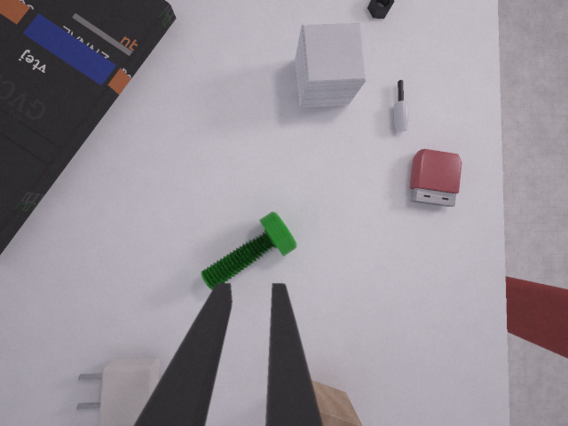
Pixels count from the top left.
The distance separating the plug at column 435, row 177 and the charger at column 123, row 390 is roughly 25.9 cm.
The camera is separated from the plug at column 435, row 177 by 20.5 cm.
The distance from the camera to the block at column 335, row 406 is 17.9 cm.
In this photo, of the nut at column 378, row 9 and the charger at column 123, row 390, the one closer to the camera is the charger.
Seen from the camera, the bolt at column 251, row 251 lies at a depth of 18.2 cm.
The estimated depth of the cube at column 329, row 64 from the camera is 17.5 cm.
